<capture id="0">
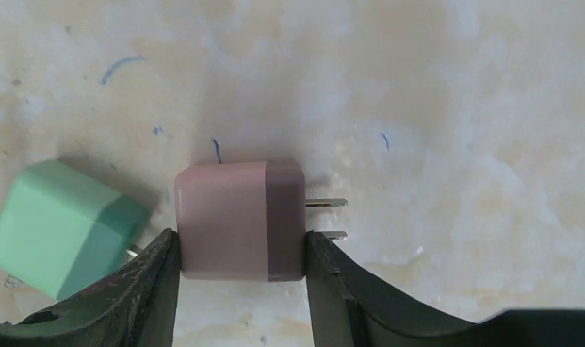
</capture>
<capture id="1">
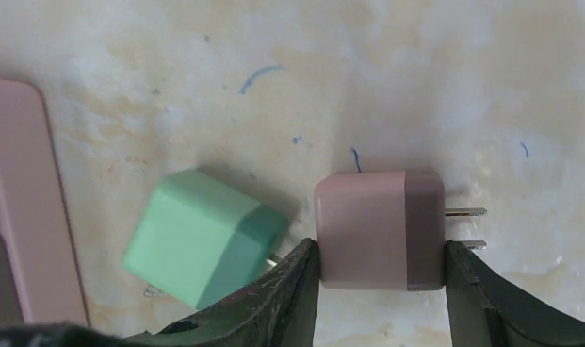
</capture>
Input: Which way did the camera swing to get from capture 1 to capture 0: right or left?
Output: right
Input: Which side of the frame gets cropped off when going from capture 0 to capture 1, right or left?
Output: right
